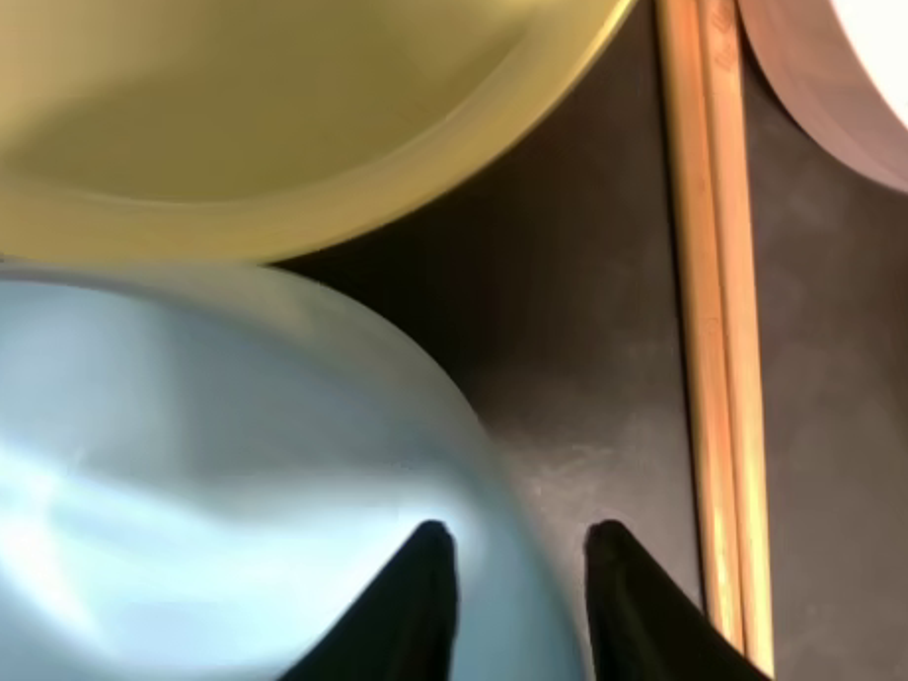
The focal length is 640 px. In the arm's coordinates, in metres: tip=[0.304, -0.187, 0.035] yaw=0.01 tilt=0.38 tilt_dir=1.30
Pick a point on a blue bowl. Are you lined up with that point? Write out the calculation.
Blue bowl: at (137, 486)
Spot straight below the gripper: (490, 476)
Offset right in the image ≈ -0.067 m
Offset up in the image ≈ 0.001 m
Image right, in the arm's axes = (cos(yaw), sin(yaw)) = (cos(0.01), sin(0.01)) = (1.000, 0.010)
Image up, in the arm's axes = (-sin(yaw), cos(yaw)) = (-0.010, 1.000)
Move = offset right · image right + offset up · image up = -0.067 · (1.000, 0.010) + 0.001 · (-0.010, 1.000) = (-0.067, 0.000) m
New position = tip + move = (0.304, -0.187) + (-0.067, 0.000) = (0.237, -0.187) m
Distance to move = √((-0.067)² + 0.000²) = 0.067 m
Lined up (within 0.02 m)? 0.067 ≥ 0.02, so no
